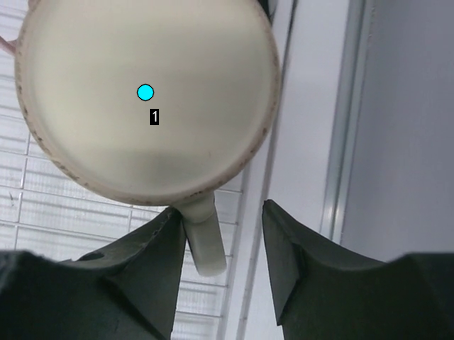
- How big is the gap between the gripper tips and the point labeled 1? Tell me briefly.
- Estimated at 7.3 centimetres.
